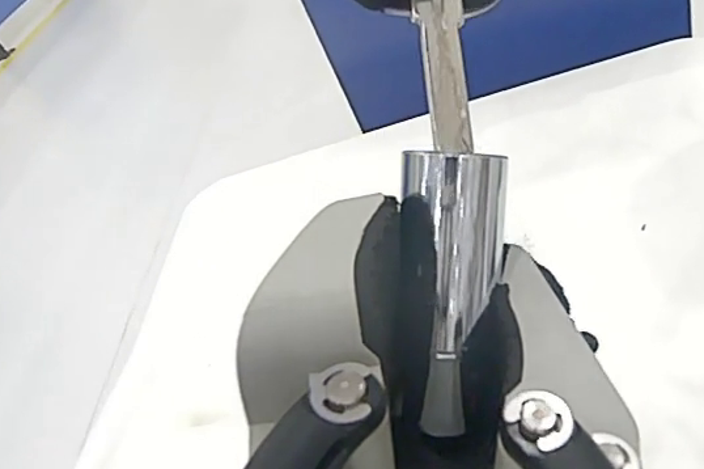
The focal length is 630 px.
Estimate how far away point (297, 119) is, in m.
2.067
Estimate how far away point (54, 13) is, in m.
4.215
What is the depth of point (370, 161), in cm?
65.2
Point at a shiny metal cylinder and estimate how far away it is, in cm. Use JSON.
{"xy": [462, 189], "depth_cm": 10.2}
